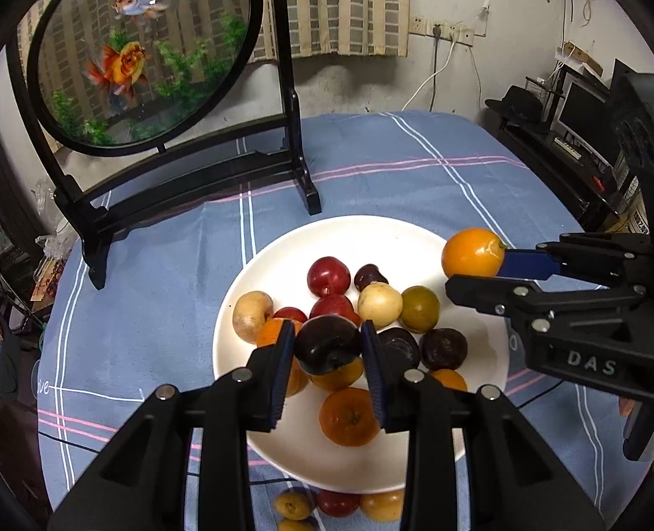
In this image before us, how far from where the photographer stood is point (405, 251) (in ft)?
0.86

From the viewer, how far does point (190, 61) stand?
0.18 meters

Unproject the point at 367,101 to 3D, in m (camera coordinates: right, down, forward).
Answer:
(0.163, -0.660, 0.882)

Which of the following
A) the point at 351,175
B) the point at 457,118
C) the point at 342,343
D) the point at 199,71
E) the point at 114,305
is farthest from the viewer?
the point at 457,118

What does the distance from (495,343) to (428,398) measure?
0.592 ft

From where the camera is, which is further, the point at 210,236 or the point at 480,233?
the point at 210,236

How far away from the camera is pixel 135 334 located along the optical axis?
22.6 cm

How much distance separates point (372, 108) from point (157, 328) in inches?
41.48

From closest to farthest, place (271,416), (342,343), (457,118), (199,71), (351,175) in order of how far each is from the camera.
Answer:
(271,416) < (342,343) < (199,71) < (351,175) < (457,118)

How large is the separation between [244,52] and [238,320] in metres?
0.28

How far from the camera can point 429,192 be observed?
12.91 inches

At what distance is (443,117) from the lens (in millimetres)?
472

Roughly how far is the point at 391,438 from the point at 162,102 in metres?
0.41

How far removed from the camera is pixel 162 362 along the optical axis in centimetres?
20.9

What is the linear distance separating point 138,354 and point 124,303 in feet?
0.26

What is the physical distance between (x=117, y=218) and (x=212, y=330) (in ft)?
0.81

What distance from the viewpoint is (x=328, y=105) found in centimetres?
87.6

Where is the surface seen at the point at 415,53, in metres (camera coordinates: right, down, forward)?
(0.349, -0.829, 0.717)

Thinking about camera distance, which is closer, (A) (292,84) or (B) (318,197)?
(A) (292,84)

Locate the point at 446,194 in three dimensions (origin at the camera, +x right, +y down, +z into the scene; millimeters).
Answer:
(166, -98, 324)

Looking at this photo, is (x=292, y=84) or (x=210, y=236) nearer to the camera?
(x=292, y=84)

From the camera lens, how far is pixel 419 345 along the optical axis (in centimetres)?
20.8

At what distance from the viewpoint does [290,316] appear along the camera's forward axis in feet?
0.68
